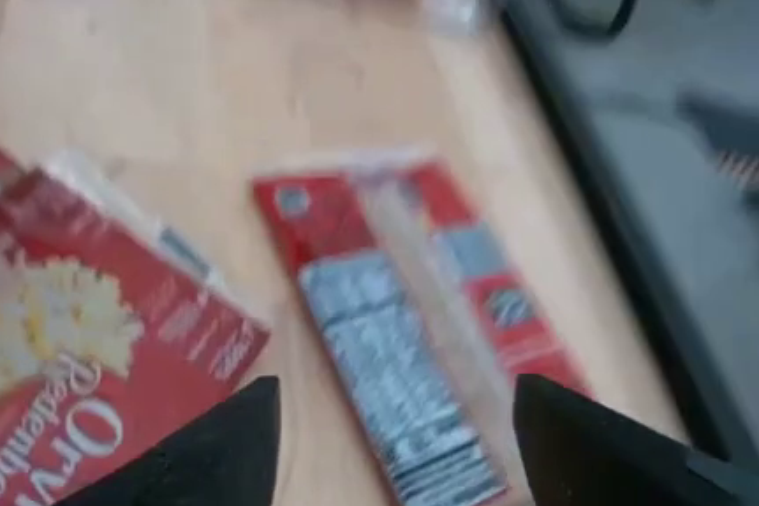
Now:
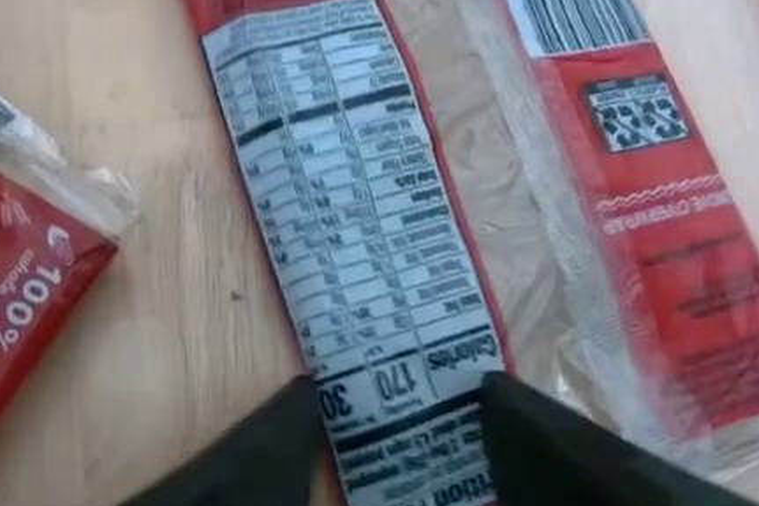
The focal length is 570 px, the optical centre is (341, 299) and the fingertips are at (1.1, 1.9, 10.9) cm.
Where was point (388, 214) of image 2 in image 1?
[404, 360]
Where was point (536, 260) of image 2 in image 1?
[477, 380]
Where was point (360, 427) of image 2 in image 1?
[405, 467]
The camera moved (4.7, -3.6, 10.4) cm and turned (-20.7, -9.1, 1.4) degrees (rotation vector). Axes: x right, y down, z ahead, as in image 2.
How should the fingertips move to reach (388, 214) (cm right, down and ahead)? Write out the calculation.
In image 1: (404, 360)
Lens distortion: small
With the camera's turn undone = (404, 360) rotated by (20.7, 9.1, -1.4) degrees = (501, 146)
Shift in x = 501 - 388 = 113 px
Pixels from centre = 501 - 341 = 160 px
Depth = (focal length * move right - pixels from centre * move ahead) / shift = (570 * 4.7 - 160 * 10.4) / 113 = (2679 - 1664) / 113 = 1015 / 113 = 9.0 cm
Right of the camera = (x - centre x) * depth / focal length = (388 - 341) * 9.0 / 570 = 0.7 cm
Down from the camera = (y - centre y) * depth / focal length = (214 - 299) * 9.0 / 570 = -1.3 cm
Offset = (right, down, depth) - fingertips = (0.7, -1.3, 9.0) - (1.1, 1.9, 10.9) = (-0.4, -3.2, -1.9) cm
If I closed now, would that point be between the fingertips? no
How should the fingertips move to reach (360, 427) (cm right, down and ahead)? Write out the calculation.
In image 1: (405, 467)
Lens distortion: small
With the camera's turn undone = (405, 467) rotated by (20.7, 9.1, -1.4) degrees = (497, 255)
Shift in y = 255 - 427 = -172 px
Pixels from centre = 255 - 299 = -44 px
Depth = (focal length * move down - pixels from centre * move ahead) / shift = (570 * (-3.6) - (-44) * 10.4) / (-172) = (-2052 - (-457.6)) / (-172) = -1594.4 / (-172) = 9.3 cm
Right of the camera = (x - centre x) * depth / focal length = (360 - 341) * 9.3 / 570 = 0.3 cm
Down from the camera = (y - centre y) * depth / focal length = (427 - 299) * 9.3 / 570 = 2.1 cm
Offset = (right, down, depth) - fingertips = (0.3, 2.1, 9.3) - (1.1, 1.9, 10.9) = (-0.8, 0.2, -1.6) cm
If I closed now, would that point be between the fingertips? yes
